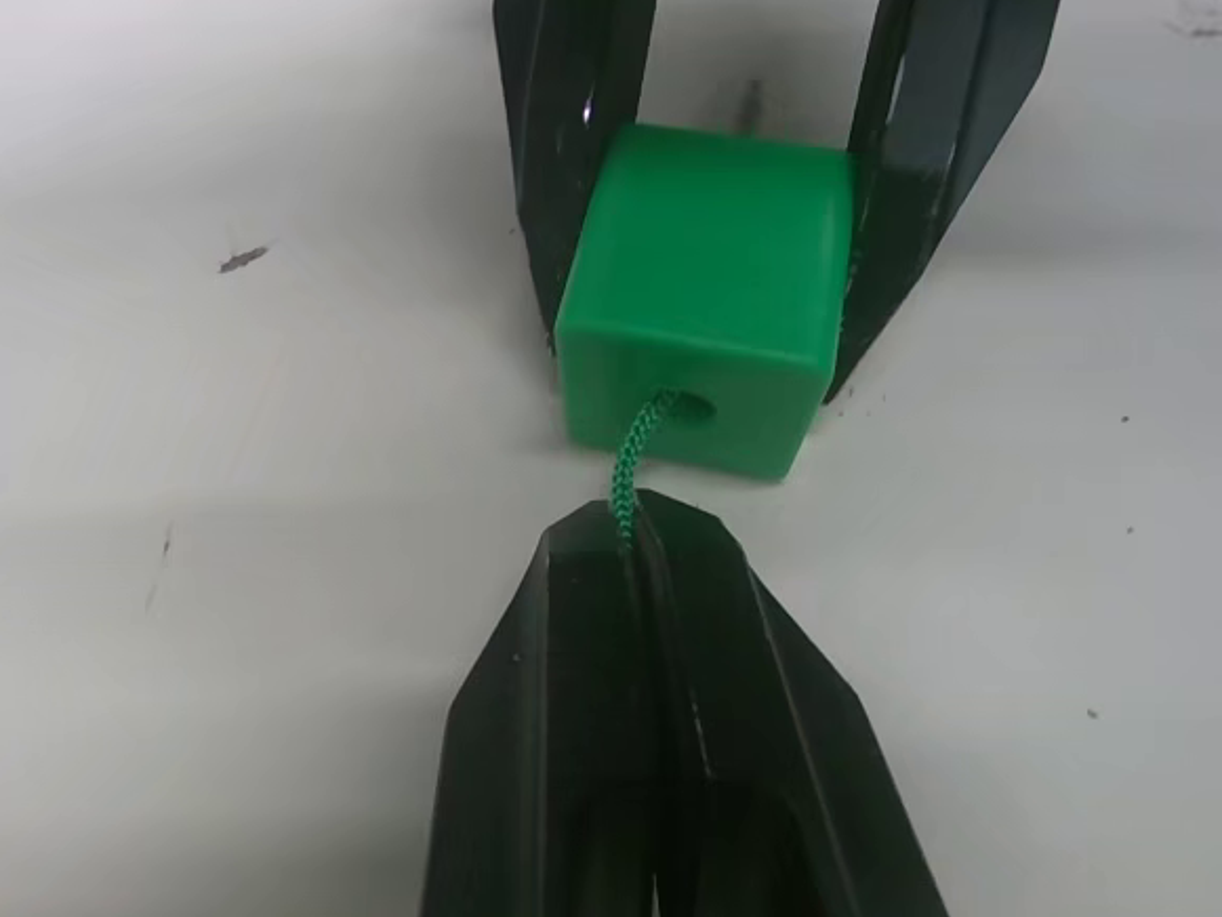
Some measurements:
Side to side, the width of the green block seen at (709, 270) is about 2.8 cm.
